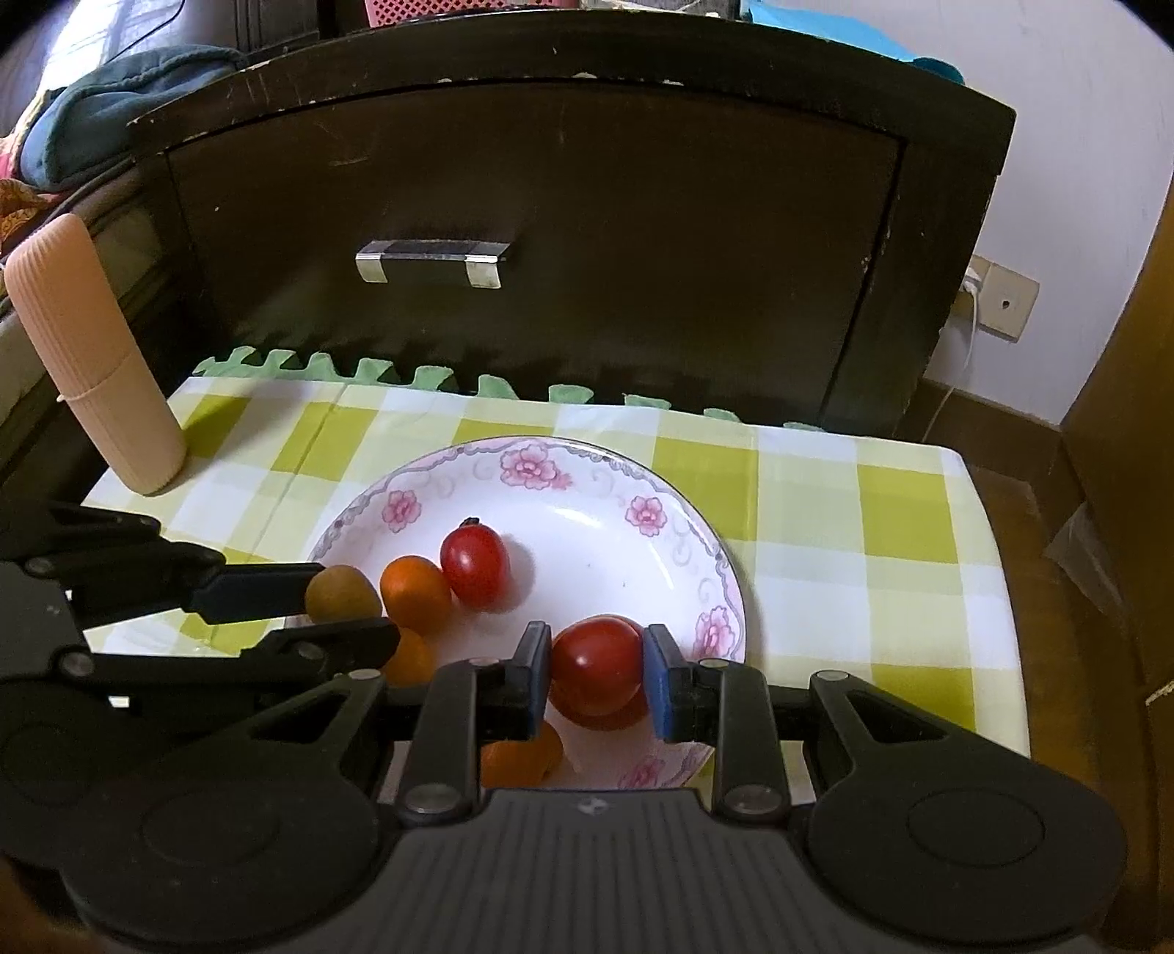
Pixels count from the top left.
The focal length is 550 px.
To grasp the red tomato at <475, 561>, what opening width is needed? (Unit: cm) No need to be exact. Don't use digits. Three centimetres
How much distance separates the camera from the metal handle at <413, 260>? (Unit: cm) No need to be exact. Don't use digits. Twenty-six centimetres
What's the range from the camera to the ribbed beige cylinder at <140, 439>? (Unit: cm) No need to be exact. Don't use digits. Twenty-five centimetres
